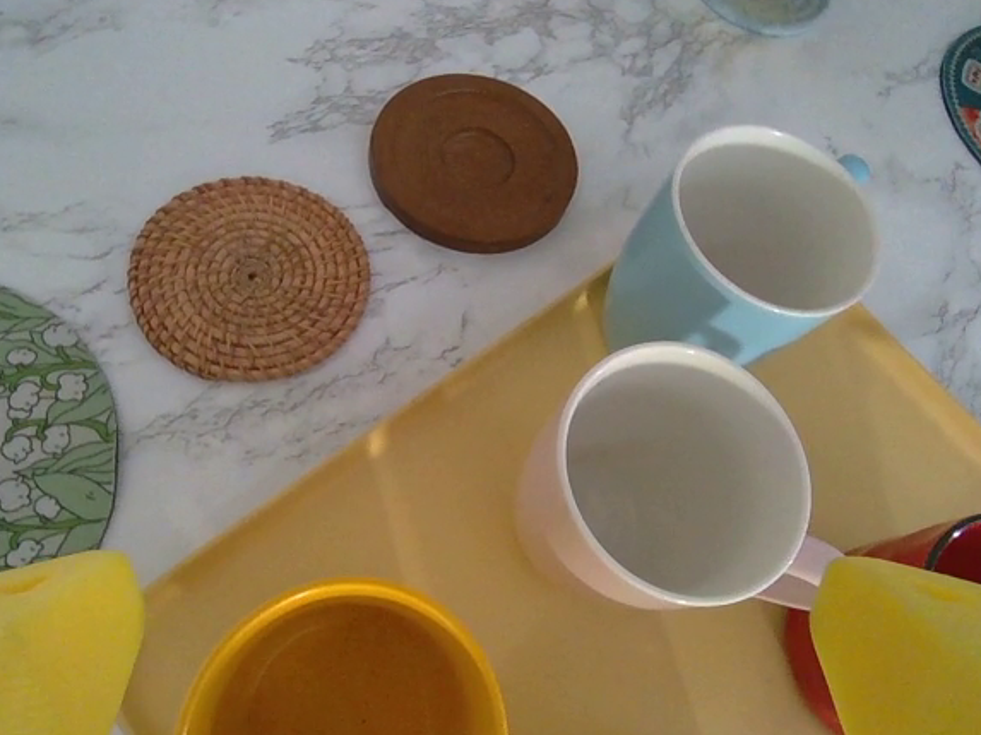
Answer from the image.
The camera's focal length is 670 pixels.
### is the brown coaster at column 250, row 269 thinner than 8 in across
Yes.

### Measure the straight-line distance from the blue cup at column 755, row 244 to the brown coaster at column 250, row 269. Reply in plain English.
The distance is about 8.9 in.

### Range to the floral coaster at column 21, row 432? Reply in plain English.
Approximately 10.5 in.

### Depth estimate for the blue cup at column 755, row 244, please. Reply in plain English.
Looks like 11.5 in.

